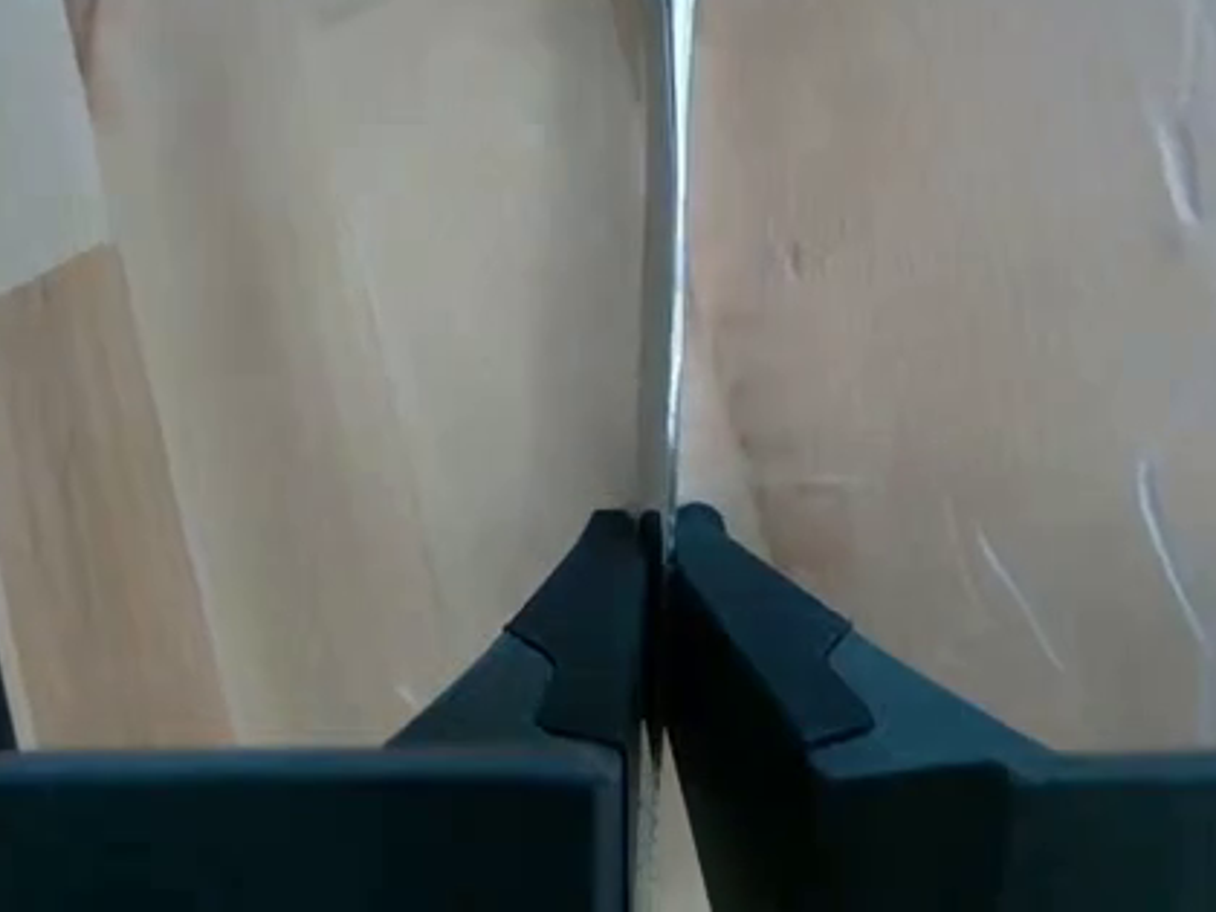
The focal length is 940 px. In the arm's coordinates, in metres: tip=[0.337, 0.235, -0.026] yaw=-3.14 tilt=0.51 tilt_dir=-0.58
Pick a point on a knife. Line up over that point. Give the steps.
Knife: at (661, 461)
Spot straight below the gripper: (679, 539)
Offset right in the image ≈ -0.003 m
Offset up in the image ≈ 0.010 m
Image right, in the arm's axes = (cos(yaw), sin(yaw)) = (cos(-3.14), sin(-3.14)) = (-1.000, -0.002)
Image up, in the arm's axes = (-sin(yaw), cos(yaw)) = (0.002, -1.000)
Move = offset right × image right + offset up × image up = -0.003 × (-1.000, -0.002) + 0.010 × (0.002, -1.000) = (0.003, -0.010) m
Target = tip + move = (0.337, 0.235) + (0.003, -0.010) = (0.340, 0.225) m
Length of the move = √(0.003² + (-0.010)²) = 0.010 m
Already lined up (within 0.02 m)? 0.010 < 0.02, so yes
